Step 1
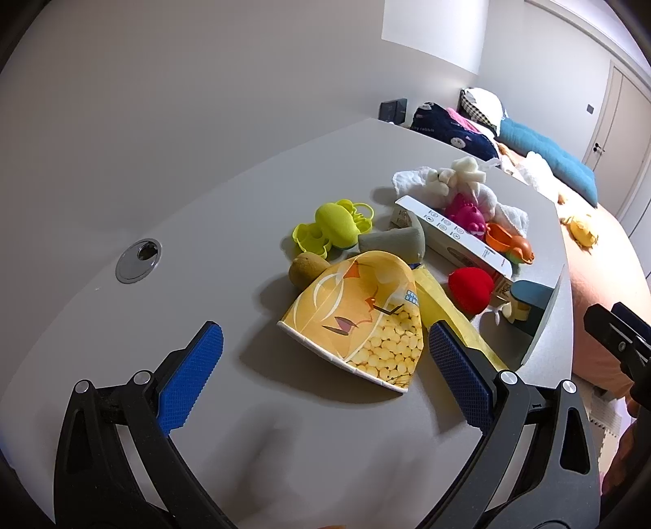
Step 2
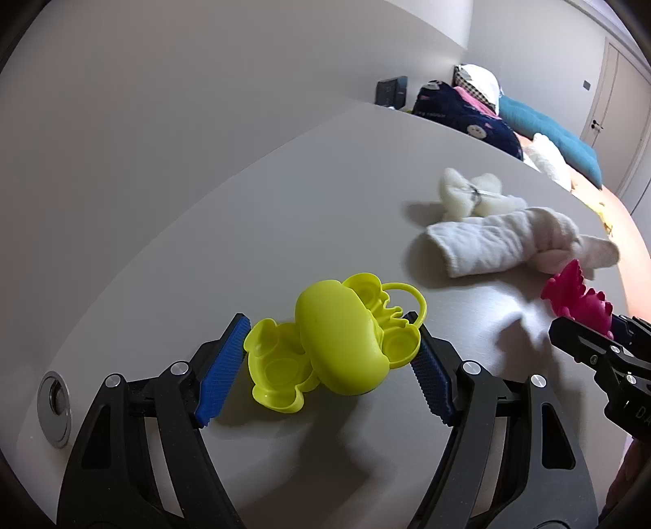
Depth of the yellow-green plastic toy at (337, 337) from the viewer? About 8.6 centimeters
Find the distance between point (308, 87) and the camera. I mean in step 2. About 24.8 centimeters
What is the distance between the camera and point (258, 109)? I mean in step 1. About 29.4 centimeters
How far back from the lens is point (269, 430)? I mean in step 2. About 10.0 centimeters
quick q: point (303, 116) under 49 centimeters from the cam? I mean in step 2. Yes
